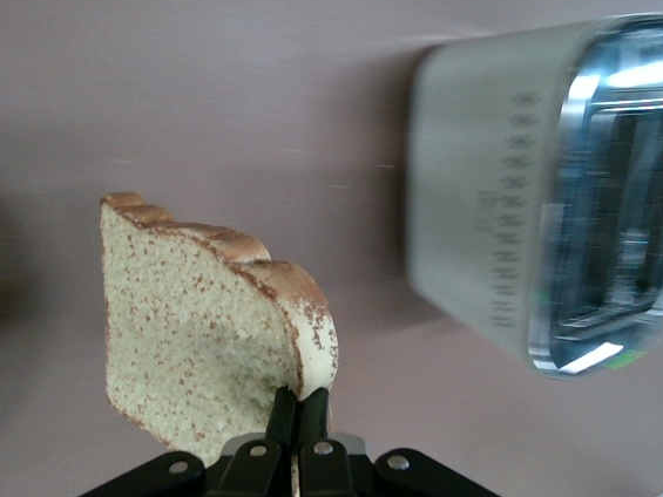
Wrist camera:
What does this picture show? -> A black gripper holds a slice of bread above a plain surface, with a pale, shiny-topped toaster off to the right.
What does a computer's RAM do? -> Temporarily stores data in use
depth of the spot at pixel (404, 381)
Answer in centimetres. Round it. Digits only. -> 51
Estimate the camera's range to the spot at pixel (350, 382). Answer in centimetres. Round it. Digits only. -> 48
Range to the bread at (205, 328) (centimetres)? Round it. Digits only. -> 18
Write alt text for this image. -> A slice of bread in a black gripper near a toaster.
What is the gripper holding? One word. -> Bread
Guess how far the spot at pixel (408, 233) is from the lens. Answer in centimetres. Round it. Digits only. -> 42
